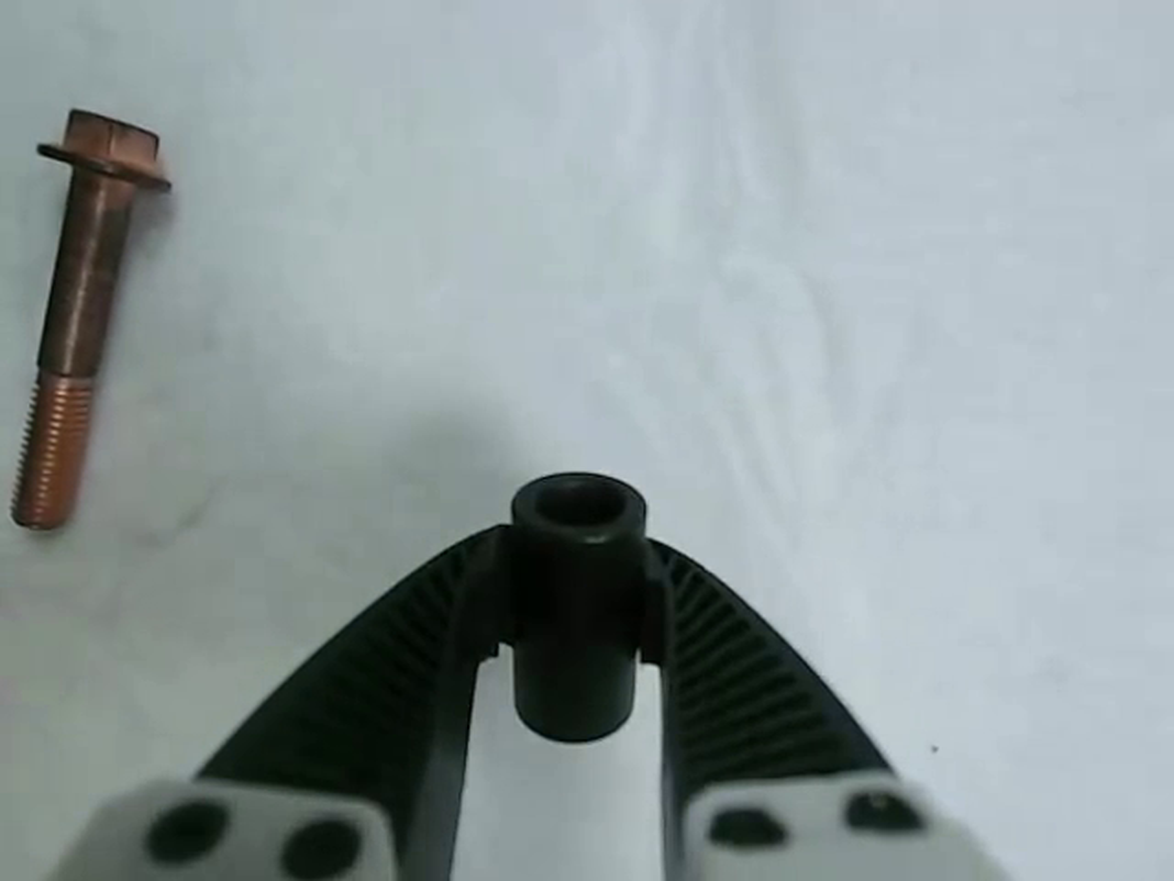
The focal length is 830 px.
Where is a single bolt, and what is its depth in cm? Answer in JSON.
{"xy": [81, 311], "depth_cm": 14.3}
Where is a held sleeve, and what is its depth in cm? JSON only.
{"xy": [580, 635], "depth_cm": 12.1}
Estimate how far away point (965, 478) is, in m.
0.15
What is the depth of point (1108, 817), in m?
0.15
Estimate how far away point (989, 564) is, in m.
0.15
